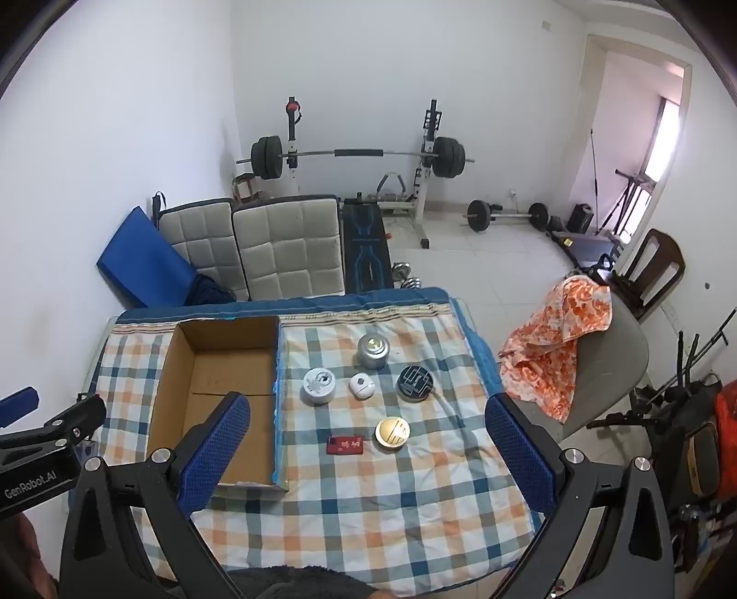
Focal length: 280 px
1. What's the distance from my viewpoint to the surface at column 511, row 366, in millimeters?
Roughly 978 mm.
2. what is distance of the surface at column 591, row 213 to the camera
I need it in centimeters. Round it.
About 234 cm.
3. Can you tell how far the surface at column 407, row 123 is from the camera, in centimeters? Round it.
185 cm.
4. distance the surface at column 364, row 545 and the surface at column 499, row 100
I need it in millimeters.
Around 2746 mm.
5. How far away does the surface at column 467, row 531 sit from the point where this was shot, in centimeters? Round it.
Maybe 38 cm.
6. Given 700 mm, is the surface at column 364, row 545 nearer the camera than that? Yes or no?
Yes
